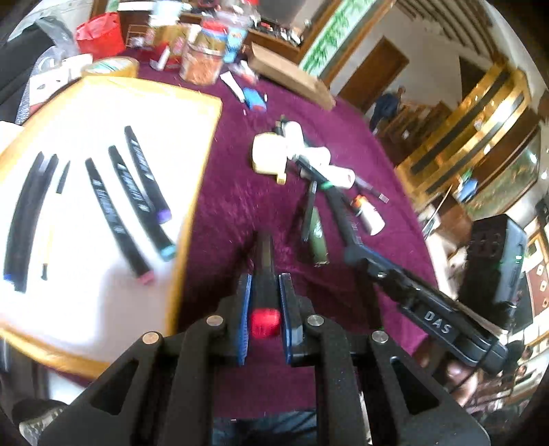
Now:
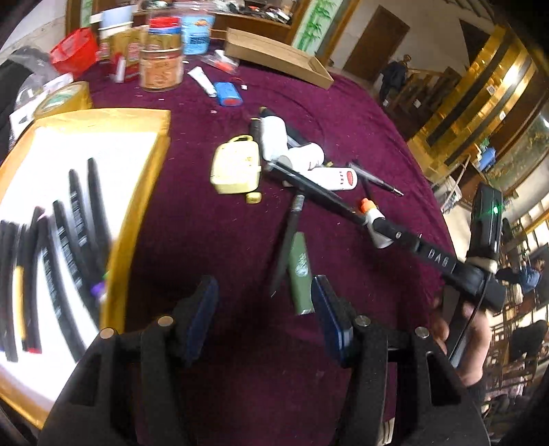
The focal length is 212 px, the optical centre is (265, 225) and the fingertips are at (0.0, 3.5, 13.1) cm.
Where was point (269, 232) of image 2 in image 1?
[291, 206]
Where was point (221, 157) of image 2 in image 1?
[258, 144]
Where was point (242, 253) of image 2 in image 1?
[272, 216]
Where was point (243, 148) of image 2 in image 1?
[275, 139]
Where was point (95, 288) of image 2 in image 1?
[161, 214]
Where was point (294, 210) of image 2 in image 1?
[311, 192]
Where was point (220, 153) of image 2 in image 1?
[256, 140]
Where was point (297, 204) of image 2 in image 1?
[313, 189]
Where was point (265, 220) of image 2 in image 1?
[287, 197]
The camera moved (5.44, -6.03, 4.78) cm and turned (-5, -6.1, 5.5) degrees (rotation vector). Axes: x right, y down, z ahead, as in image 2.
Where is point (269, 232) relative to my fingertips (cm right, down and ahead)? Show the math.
In image 1: (291, 206)
Lens distortion: small
Corrected for the turn = (291, 206) rotated by (5, 6.1, -5.5) degrees = (312, 183)
Shift in y = 183 - 232 = -49 px
Pixels from centre = 183 - 225 = -42 px
Depth = (focal length * move down - pixels from centre * move ahead) / shift = (212 * (-6.03) - (-42) * 4.78) / (-49) = (-1278.36 - (-200.76)) / (-49) = -1077.6 / (-49) = 22.0 cm
Right of the camera = (x - centre x) * depth / focal length = (269 - 265) * 22.0 / 212 = 0.4 cm
Down from the camera = (y - centre y) * depth / focal length = (232 - 225) * 22.0 / 212 = 0.7 cm
Offset = (right, down, depth) - fingertips = (0.4, 0.7, 22.0) - (0.0, 3.5, 13.1) = (0.4, -2.8, 8.9) cm
Would the fingertips close on that exact spot? no
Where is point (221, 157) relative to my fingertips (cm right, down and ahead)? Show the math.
In image 1: (258, 144)
Lens distortion: small
Corrected for the turn = (258, 144) rotated by (5, 6.1, -5.5) degrees = (272, 122)
Shift in x = 272 - 221 = 51 px
Pixels from centre = 272 - 265 = 7 px
Depth = (focal length * move right - pixels from centre * move ahead) / shift = (212 * 5.44 - 7 * 4.78) / 51 = (1153.28 - 33.46) / 51 = 1119.82 / 51 = 22.0 cm
Right of the camera ~ -4.8 cm
Down from the camera ~ -7.5 cm
Offset = (right, down, depth) - fingertips = (-4.8, -7.5, 22.0) - (0.0, 3.5, 13.1) = (-4.8, -11.0, 8.9) cm
Would the fingertips close on that exact spot? no
